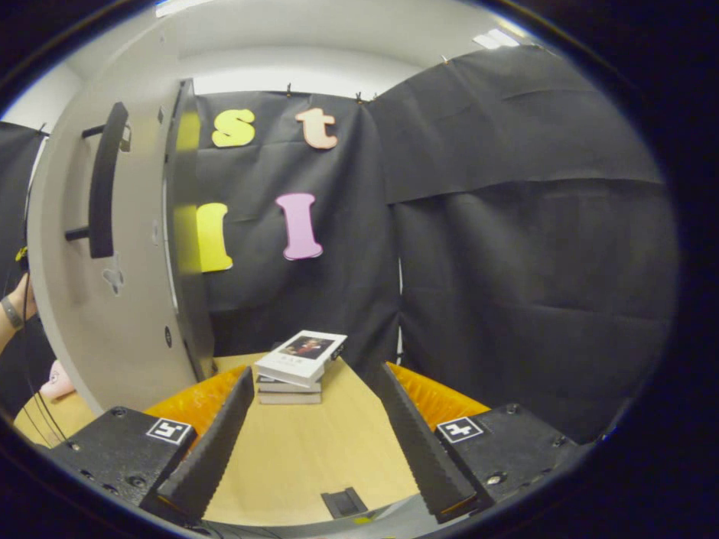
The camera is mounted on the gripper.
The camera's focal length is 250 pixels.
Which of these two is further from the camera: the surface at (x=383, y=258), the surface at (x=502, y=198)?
the surface at (x=383, y=258)
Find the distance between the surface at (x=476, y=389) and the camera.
~0.789 meters
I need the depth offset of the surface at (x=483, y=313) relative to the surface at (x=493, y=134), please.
~0.187 meters
